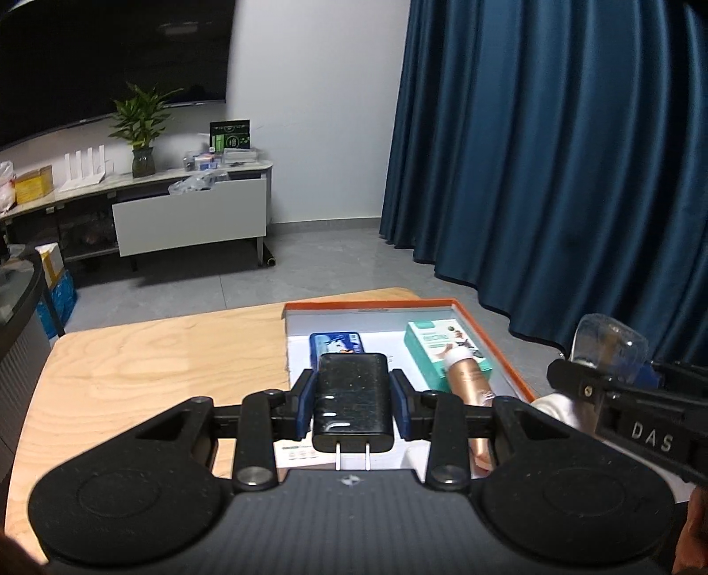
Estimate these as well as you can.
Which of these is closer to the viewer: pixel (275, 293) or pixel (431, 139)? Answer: pixel (275, 293)
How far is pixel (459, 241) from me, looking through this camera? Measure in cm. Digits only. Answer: 143
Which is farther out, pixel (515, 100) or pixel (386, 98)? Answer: pixel (386, 98)
